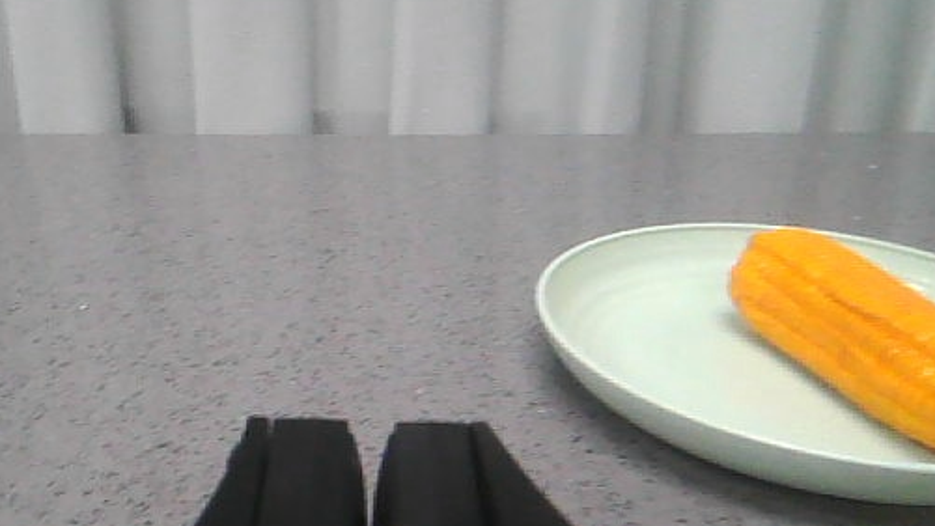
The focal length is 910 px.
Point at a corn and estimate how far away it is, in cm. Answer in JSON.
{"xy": [893, 351], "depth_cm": 29.9}
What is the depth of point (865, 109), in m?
0.70
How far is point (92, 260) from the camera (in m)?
0.47
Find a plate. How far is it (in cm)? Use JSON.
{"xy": [641, 319], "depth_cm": 39.0}
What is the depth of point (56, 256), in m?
0.47
